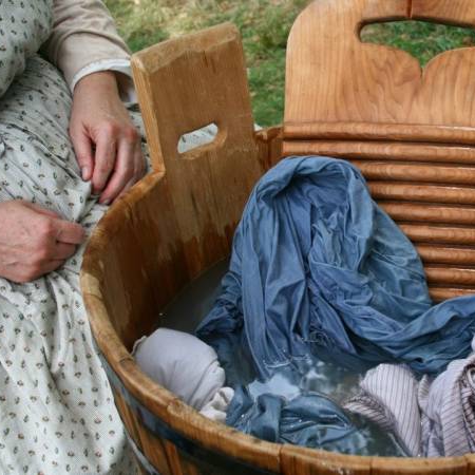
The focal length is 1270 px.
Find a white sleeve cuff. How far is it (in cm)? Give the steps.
Position in the image: (119, 76)
Endpoints: (83, 67), (135, 88)
Size in the image = sqrt((135 - 83)^2 + (88 - 67)^2) = 56 px
Actual size: about 6.5 cm
Distance = focal length * actual size / size in the image = 1270 * 6.5 / 56 = 147.4 cm
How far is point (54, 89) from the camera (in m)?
1.429
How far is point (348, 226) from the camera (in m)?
1.335
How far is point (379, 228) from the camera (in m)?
1.351
